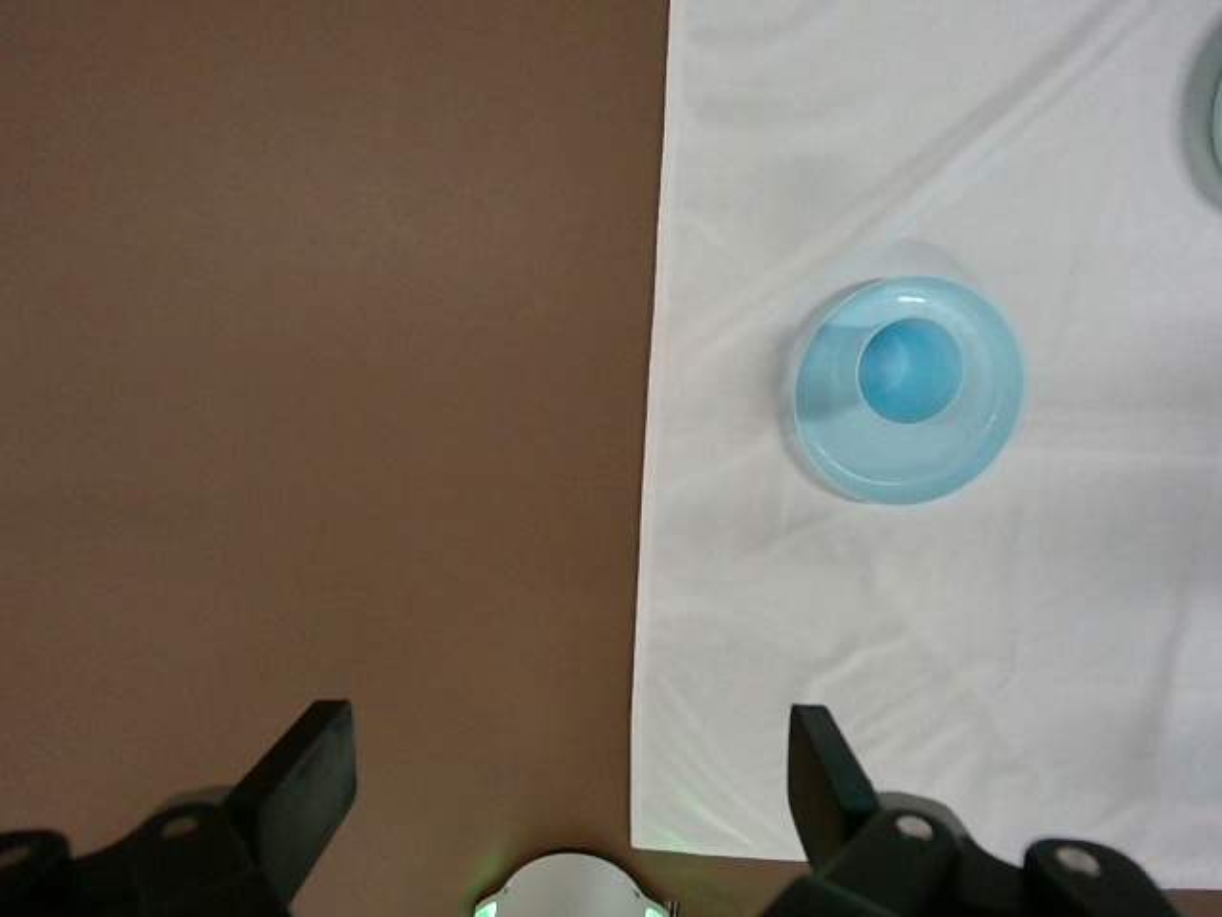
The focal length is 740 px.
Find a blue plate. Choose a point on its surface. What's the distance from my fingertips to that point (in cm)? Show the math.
Where the fingertips would meet: pixel (570, 746), depth ≈ 16.4 cm
Blue plate: pixel (841, 430), depth ≈ 60.4 cm
Ahead = object depth - fingertip depth = 60.4 - 16.4 = 44.0 cm
Right of the fingertips ≈ 19.3 cm
Down from the fingertips ≈ -9.2 cm
Distance = sqrt(ahead^2 + right^2 + down^2) = sqrt(44.0^2 + 19.3^2 + (-9.2)^2) = 48.9 cm
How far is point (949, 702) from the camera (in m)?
0.662
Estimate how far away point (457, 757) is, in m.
0.674
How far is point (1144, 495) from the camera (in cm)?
62.2
